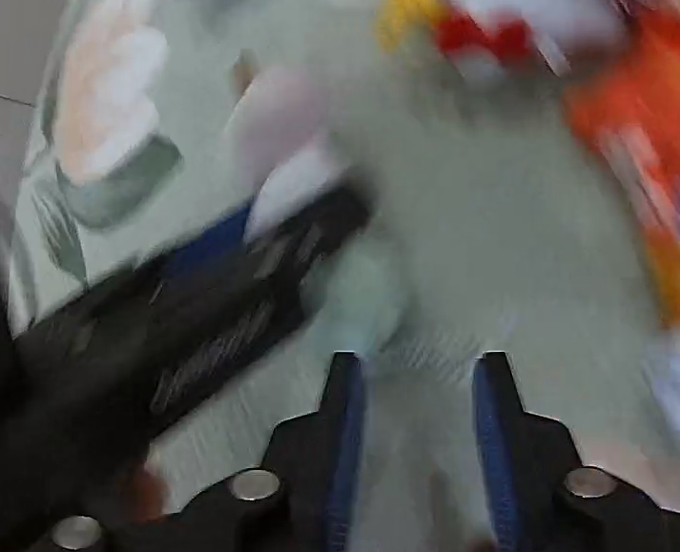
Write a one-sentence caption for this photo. A blurry view from a gripper over a pale green cloth with brightly coloured items near the edge.
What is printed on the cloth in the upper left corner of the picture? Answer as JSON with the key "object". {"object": "flower"}
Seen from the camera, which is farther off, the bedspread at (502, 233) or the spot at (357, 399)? It would be the bedspread at (502, 233).
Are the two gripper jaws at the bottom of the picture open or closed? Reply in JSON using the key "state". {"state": "open"}
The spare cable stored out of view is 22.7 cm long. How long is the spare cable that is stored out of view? The spare cable is 22.7 cm long.
